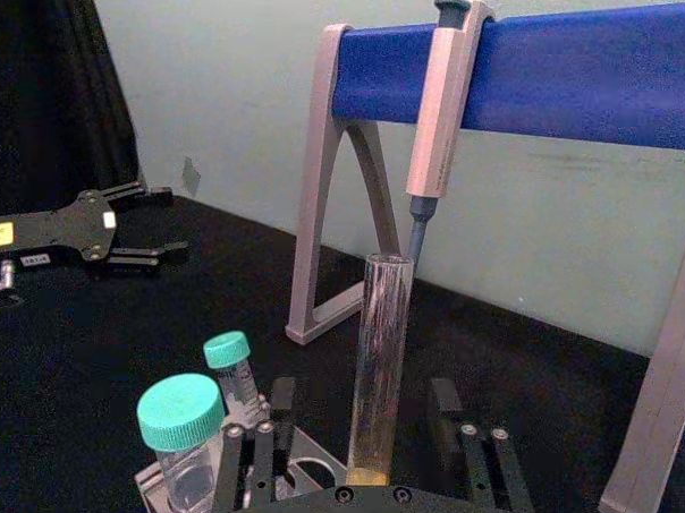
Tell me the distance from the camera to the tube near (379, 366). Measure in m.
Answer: 0.170
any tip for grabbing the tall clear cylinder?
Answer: Grip gently and keep it upright
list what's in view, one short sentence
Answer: A pipette on a blue and grey stand, a tall clear tube with some yellowish liquid at the bottom, two teal-capped tubes in a metal rack, and a black robot gripper on the left.
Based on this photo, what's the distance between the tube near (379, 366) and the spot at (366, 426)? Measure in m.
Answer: 0.028
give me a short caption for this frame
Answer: Robot gripper at a lab bench
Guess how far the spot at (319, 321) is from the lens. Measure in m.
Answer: 0.437
